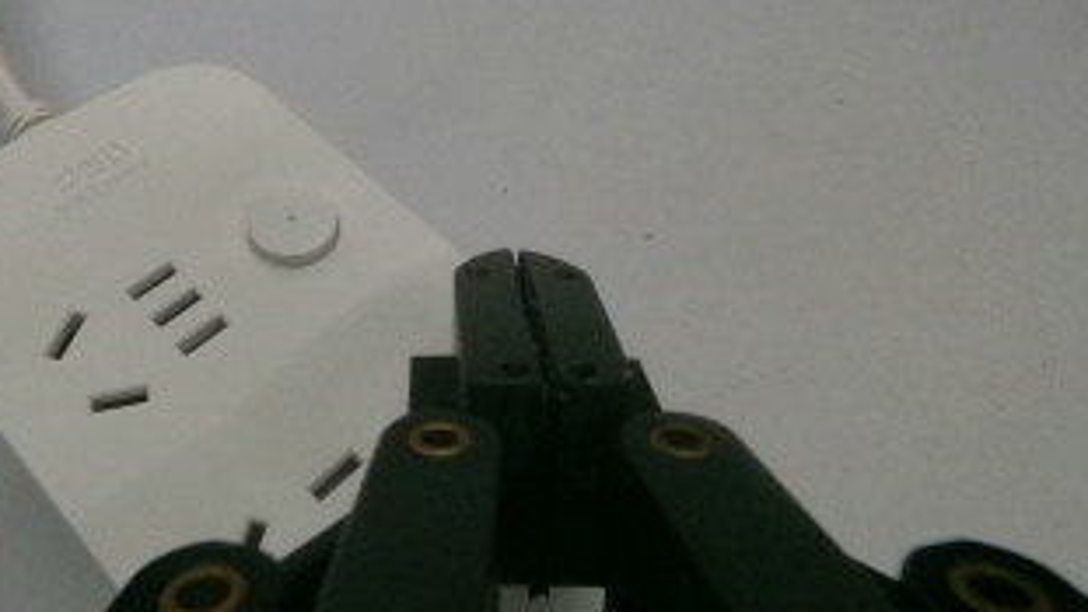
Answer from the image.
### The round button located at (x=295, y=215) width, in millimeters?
Roughly 14 millimeters.

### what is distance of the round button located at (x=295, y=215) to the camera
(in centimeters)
It's roughly 12.1 centimeters from the lens.

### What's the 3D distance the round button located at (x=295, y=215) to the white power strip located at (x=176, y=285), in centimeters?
They're about 2.1 centimeters apart.

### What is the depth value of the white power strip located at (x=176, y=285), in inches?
About 4.5 inches.

